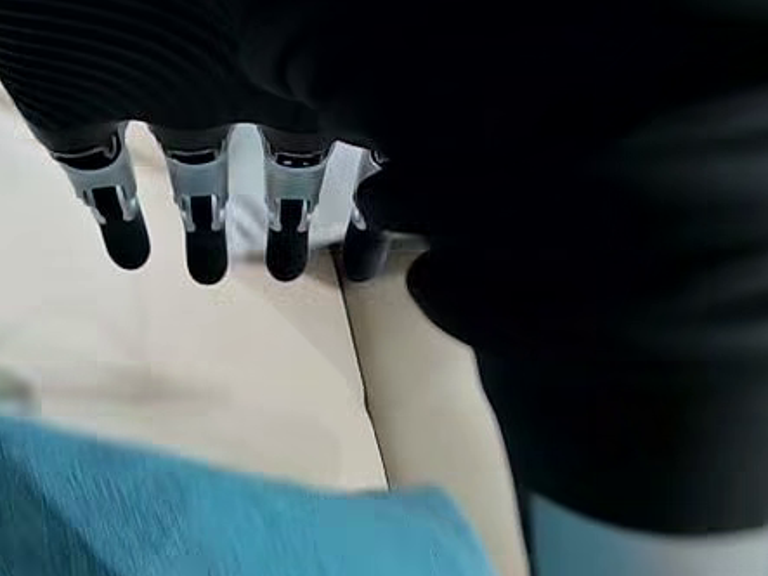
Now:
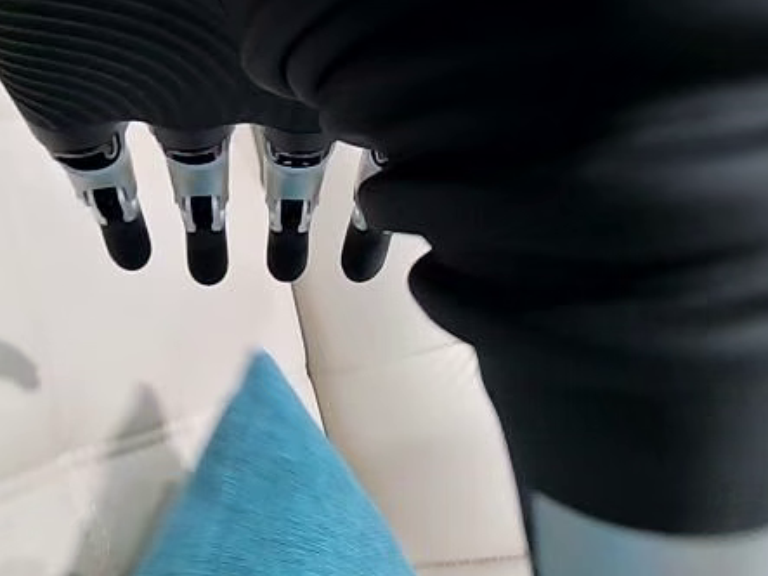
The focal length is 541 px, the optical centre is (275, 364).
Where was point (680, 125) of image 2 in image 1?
on the gripper
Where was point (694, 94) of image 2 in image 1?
on the gripper
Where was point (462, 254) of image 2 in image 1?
on the gripper
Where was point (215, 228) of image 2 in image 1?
on the gripper
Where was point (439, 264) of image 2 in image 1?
on the gripper
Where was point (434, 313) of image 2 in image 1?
on the gripper
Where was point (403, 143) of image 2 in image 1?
on the gripper
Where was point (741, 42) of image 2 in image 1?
on the gripper
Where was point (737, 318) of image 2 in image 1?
on the gripper
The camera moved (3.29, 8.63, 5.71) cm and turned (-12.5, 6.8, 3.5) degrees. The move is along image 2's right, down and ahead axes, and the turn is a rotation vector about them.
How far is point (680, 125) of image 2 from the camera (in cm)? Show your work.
Match in image 1: it moves with the camera, so can't triangulate
Estimated depth ≈ 4.5 cm
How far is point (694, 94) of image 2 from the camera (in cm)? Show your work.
Match in image 1: it moves with the camera, so can't triangulate
Estimated depth ≈ 4.3 cm
